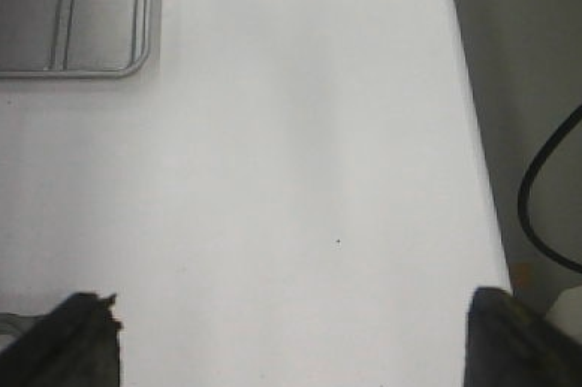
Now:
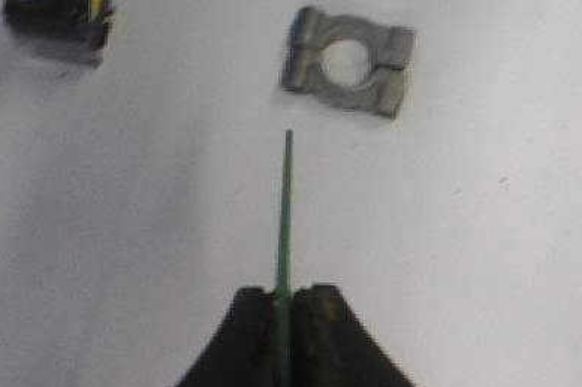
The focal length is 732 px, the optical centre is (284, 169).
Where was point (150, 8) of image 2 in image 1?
out of view
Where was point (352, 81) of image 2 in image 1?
hidden
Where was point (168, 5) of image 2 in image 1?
out of view
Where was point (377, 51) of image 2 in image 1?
hidden
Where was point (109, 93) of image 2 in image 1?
out of view
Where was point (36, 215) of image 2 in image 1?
out of view
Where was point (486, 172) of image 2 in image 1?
out of view
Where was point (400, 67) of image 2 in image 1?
hidden
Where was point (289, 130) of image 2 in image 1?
out of view
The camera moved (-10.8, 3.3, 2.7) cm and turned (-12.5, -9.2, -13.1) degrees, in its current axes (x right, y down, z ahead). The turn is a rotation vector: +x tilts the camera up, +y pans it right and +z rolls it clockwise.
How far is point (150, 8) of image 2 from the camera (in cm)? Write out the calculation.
Match in image 1: out of view, so can't triangulate
Depth ≈ 33.6 cm
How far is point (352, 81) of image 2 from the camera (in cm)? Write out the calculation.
Match in image 1: hidden, so can't triangulate
Depth ≈ 32.1 cm
